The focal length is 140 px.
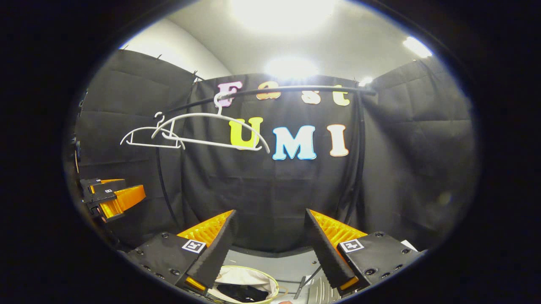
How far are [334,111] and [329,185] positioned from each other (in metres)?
0.712

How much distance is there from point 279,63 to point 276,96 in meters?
2.011

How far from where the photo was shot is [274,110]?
1.103 m

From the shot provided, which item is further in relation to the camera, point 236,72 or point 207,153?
point 236,72

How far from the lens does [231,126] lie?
112.1 centimetres

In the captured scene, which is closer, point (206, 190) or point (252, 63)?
point (206, 190)

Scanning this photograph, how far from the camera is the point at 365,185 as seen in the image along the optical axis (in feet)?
2.627

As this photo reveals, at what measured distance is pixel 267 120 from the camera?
1098mm

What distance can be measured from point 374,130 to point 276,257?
1448 millimetres

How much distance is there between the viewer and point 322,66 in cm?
217.6

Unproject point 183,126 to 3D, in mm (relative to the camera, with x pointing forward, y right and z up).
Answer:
(1095, -859, 313)

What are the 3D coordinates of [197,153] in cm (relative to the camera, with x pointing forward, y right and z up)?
(107.1, -65.3, 2.0)

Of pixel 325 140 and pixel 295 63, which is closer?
pixel 325 140

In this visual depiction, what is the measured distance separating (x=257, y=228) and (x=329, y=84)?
5.358ft

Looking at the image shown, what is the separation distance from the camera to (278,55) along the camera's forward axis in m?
2.021

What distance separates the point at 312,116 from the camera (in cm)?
105.4

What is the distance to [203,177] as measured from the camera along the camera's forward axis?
105.2 cm
